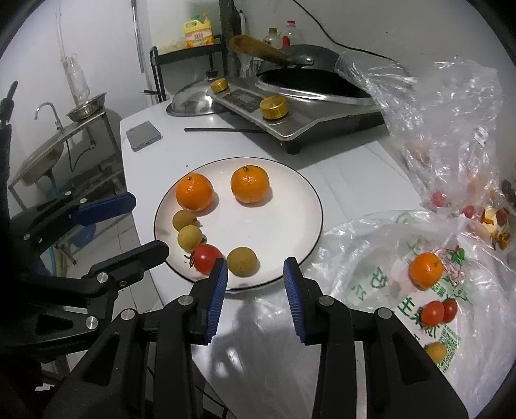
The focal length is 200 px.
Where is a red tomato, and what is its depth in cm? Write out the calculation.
Position in the image: (206, 258)
Edges: (195, 269), (214, 246)
Size in the image = √((214 - 195)² + (269 - 246)²) = 30 px
True size ≈ 2.6 cm
Distance from the camera = focal length × true size / size in the image = 200 × 2.6 / 30 = 17.3 cm
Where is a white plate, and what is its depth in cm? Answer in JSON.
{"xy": [274, 219], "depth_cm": 21.9}
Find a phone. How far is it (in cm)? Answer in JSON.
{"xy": [143, 135], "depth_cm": 40.6}
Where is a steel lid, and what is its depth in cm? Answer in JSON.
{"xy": [190, 103], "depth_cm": 51.5}
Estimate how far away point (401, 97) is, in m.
0.269
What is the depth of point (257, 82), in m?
0.363
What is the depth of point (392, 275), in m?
0.168
